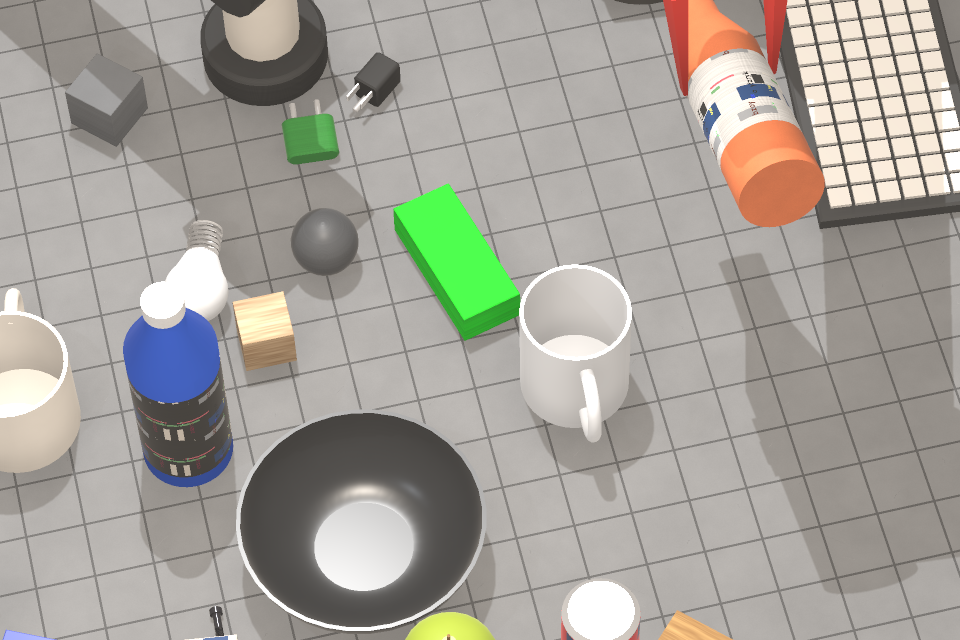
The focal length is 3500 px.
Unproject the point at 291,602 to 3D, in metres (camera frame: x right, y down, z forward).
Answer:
(-0.133, 0.200, 2.476)

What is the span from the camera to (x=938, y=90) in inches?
106.53

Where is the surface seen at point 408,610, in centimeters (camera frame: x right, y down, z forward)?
(-5.1, 20.6, 247.8)

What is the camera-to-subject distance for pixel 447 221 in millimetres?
2630

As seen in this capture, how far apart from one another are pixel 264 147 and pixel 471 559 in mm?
413

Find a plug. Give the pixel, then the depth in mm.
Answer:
(310, 137), 2691 mm

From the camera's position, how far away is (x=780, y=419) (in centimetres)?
257.2

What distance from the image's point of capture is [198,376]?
243.1 centimetres

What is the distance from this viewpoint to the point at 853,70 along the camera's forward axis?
8.902 feet

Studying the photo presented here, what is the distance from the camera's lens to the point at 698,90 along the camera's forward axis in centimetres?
237.3

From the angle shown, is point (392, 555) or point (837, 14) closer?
point (392, 555)

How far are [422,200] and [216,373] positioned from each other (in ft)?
0.87

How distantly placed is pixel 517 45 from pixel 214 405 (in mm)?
446

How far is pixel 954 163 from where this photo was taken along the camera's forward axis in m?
2.67

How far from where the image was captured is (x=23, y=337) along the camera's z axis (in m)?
2.56

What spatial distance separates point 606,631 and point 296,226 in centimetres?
45.5

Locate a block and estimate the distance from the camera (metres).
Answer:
(106,99), 2.679 metres

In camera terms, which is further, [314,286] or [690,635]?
[314,286]
